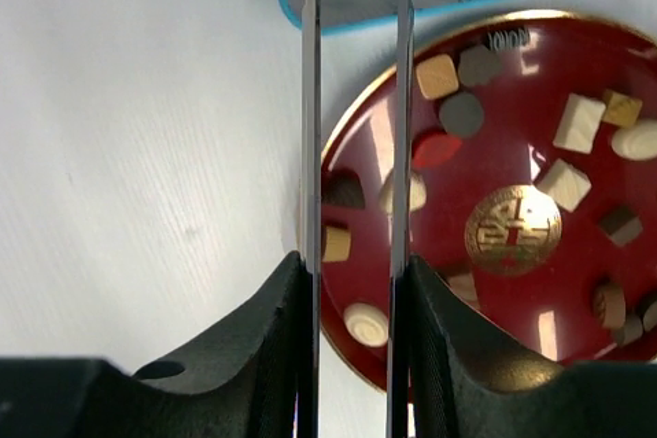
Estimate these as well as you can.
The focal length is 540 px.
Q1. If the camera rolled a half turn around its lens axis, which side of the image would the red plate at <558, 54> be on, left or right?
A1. Left

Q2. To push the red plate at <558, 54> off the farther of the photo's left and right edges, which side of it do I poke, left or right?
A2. Right

